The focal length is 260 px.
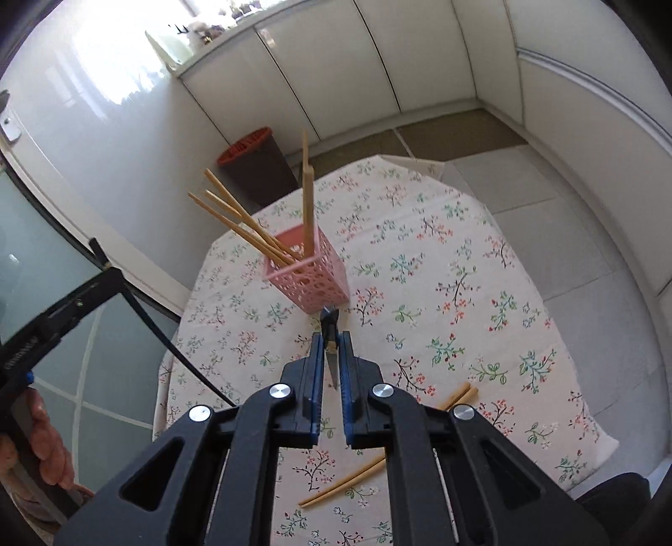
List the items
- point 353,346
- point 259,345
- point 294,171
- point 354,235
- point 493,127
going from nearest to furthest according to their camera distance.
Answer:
point 353,346
point 259,345
point 354,235
point 493,127
point 294,171

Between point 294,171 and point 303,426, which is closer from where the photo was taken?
point 303,426

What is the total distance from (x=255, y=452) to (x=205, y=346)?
0.434 metres

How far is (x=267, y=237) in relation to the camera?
1.077ft

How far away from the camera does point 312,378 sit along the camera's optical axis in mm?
88

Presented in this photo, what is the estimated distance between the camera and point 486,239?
1.024 ft

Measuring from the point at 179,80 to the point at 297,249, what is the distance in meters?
1.118

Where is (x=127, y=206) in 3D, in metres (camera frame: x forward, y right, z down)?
(0.533, -0.566, -0.199)

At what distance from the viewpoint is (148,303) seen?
46.0cm

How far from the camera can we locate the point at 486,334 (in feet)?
0.825

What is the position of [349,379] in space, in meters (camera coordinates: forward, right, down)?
(0.088, 0.006, 0.036)

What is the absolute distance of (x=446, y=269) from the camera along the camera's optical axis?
12.54 inches

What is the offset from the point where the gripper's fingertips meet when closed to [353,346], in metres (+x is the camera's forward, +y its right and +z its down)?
(0.188, 0.027, 0.050)

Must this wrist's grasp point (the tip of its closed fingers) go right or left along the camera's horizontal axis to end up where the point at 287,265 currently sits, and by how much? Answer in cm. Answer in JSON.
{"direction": "left", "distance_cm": 5.7}

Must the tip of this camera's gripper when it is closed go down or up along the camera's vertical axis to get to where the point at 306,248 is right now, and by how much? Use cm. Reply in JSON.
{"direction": "up", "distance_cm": 7.3}

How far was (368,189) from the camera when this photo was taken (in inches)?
18.31

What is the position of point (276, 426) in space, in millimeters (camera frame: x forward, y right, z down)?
(68, -17, 45)

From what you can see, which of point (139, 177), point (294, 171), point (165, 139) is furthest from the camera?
point (294, 171)

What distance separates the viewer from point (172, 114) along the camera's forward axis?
0.721m

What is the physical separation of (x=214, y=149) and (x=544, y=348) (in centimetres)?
124.7

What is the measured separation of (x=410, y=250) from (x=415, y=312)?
0.321ft

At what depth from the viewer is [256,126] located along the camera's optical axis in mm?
1019

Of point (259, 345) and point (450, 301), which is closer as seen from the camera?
point (450, 301)

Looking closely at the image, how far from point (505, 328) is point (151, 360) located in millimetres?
613

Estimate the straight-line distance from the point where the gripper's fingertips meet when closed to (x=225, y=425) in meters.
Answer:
0.072

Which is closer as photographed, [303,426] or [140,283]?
[303,426]

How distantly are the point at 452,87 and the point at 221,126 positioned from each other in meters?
1.098
